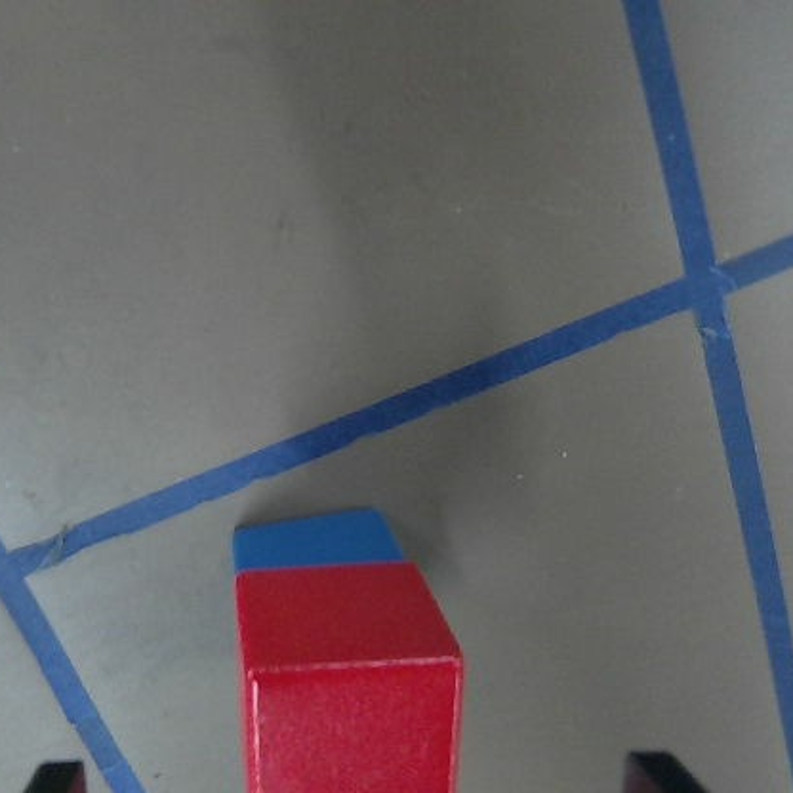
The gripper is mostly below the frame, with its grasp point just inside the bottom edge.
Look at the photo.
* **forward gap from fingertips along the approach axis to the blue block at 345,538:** 11 cm
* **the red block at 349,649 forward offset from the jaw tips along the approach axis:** 4 cm
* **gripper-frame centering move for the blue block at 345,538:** right by 1 cm, then up by 2 cm
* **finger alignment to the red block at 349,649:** right by 0 cm, then up by 1 cm
